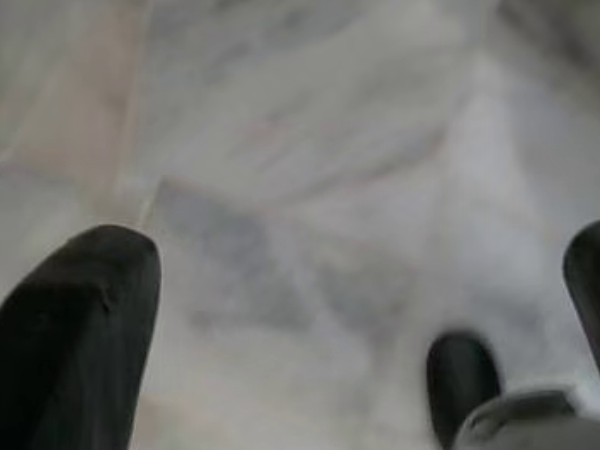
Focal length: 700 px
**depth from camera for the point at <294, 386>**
The point at <294, 386> appears at a camera distance of 634 millimetres.

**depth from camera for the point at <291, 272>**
The point at <291, 272> appears at a camera distance of 635 millimetres.

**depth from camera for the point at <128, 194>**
The point at <128, 194> appears at a camera distance of 651 millimetres.

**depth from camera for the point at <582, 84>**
The point at <582, 84> appears at a camera distance of 614 millimetres.

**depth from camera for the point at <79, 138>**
The point at <79, 138> appears at a camera distance of 658 millimetres.

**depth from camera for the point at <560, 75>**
The point at <560, 75> appears at a camera distance of 616 millimetres.

